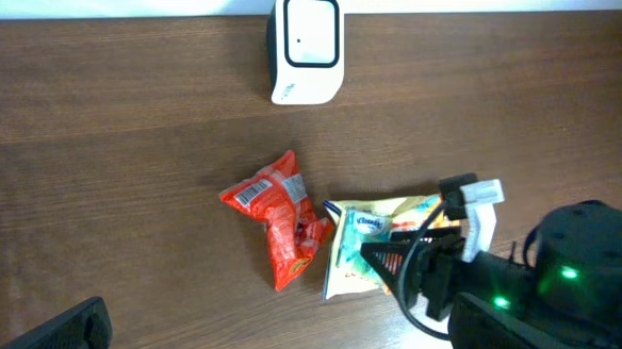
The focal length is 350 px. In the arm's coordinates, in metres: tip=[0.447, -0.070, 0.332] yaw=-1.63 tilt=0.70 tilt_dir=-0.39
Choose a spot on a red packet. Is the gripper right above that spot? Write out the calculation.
Red packet: pixel (267, 197)
Going straight down, the gripper lands at: (206, 272)
Gap right in the picture ≈ 0.063 m
Gap up in the picture ≈ 0.087 m
Picture right, in the arm's axes = (cos(yaw), sin(yaw)) = (cos(-1.63), sin(-1.63)) = (-0.059, -0.998)
Picture up, in the arm's axes = (-sin(yaw), cos(yaw)) = (0.998, -0.059)
Move = gap right × picture right + gap up × picture up = 0.063 × (-0.059, -0.998) + 0.087 × (0.998, -0.059) = (0.083, -0.068) m
Goal = tip + move = (0.447, -0.070) + (0.083, -0.068) = (0.530, -0.138) m
Distance to move = √(0.083² + (-0.068)²) = 0.107 m
Lined up (within 0.02 m)? 0.107 ≥ 0.02, so no
